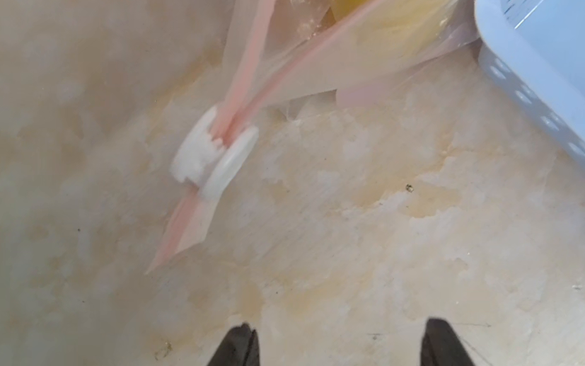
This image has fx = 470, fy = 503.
- Pixel (x=510, y=167) vs pixel (x=109, y=328), which is nearer the lens?
- pixel (x=510, y=167)
- Would you say pixel (x=15, y=245) or pixel (x=482, y=141) is farther from the camera?
- pixel (x=15, y=245)
- Is it more than 8 in from the camera to pixel (x=217, y=242)? (Y/N)
- Y
- What's the 3D distance pixel (x=554, y=82) to pixel (x=285, y=332)?
- 6.4 in
- Camera-to-pixel (x=554, y=82) range?
- 5.7 in
- Tell me the distance between the camera and pixel (x=285, y=332).
- 9.7 in
- Find the distance between pixel (x=15, y=245) and pixel (x=217, y=242).
- 4.5 in
